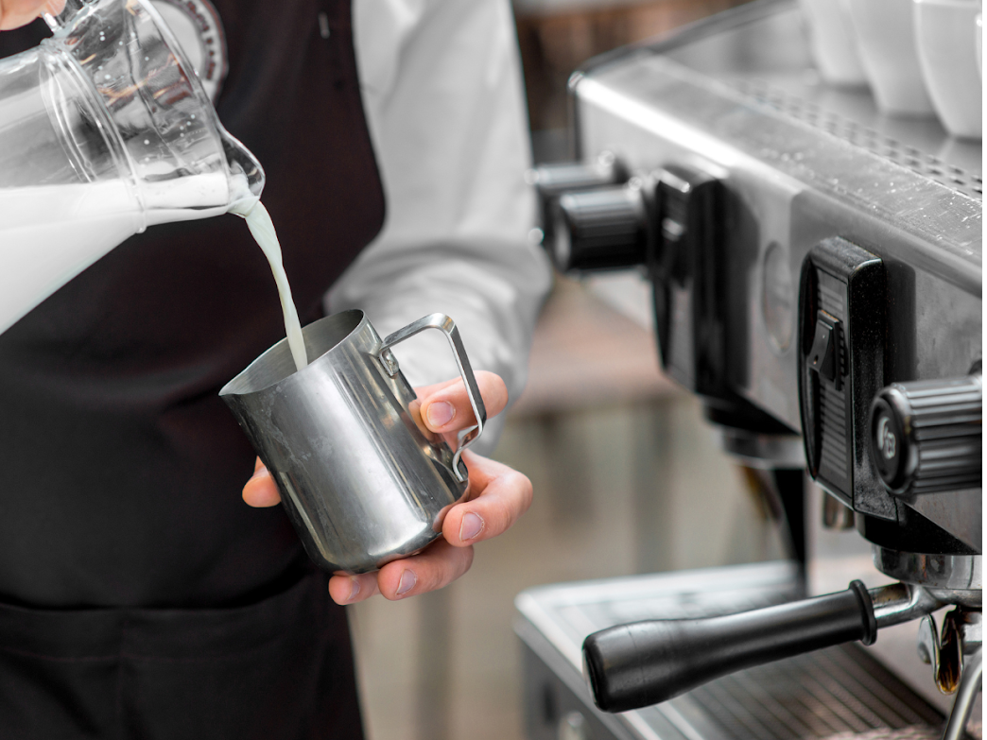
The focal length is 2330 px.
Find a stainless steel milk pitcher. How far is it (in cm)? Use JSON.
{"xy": [354, 441], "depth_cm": 97.1}
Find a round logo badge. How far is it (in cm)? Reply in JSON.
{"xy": [187, 23], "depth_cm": 108.4}
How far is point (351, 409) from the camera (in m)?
0.967
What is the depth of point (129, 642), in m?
1.103
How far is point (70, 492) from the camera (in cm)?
110.0
